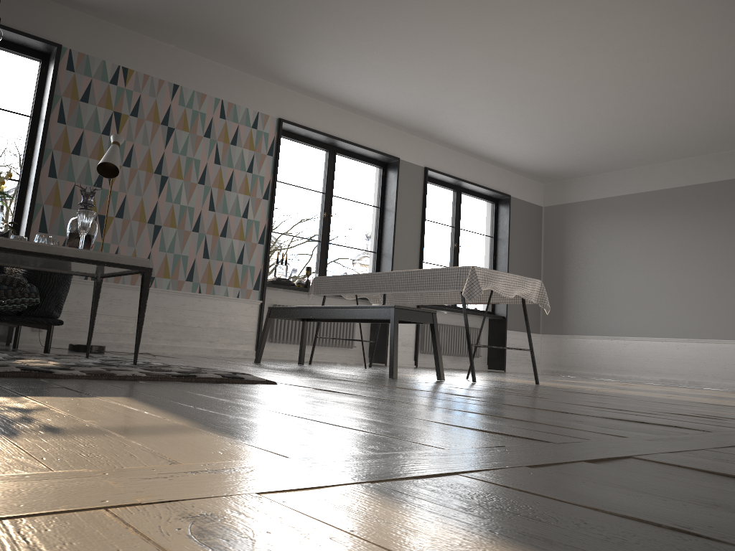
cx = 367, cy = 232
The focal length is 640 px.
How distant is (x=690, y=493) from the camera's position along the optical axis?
2.79 ft

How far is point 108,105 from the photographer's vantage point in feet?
19.2

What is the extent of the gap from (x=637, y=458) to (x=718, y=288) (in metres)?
7.85

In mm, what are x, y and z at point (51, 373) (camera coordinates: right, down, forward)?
(-1027, 459, 2063)

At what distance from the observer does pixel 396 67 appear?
6.45 m

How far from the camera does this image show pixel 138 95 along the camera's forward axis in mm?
6049

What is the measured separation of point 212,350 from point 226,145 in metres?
2.10

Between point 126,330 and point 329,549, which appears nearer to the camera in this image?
point 329,549

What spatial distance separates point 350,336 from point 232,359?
2.30 meters

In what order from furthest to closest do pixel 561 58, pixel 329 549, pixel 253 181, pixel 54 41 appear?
1. pixel 253 181
2. pixel 561 58
3. pixel 54 41
4. pixel 329 549

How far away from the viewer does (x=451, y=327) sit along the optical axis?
29.0ft

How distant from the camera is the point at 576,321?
9.39 m

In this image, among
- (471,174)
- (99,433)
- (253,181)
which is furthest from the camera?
(471,174)

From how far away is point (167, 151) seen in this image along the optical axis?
20.3 ft

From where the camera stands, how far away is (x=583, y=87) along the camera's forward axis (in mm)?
6603

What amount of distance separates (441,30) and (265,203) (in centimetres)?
259

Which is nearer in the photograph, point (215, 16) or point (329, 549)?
point (329, 549)

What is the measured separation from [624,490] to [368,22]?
5250 mm

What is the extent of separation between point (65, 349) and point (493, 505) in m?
5.08

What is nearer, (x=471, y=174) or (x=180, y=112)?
(x=180, y=112)

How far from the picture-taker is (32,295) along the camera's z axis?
12.3 ft

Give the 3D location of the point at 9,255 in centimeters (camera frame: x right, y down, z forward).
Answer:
(-155, 10, 275)

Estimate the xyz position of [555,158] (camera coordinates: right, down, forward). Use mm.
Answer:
(2636, -1039, 8920)
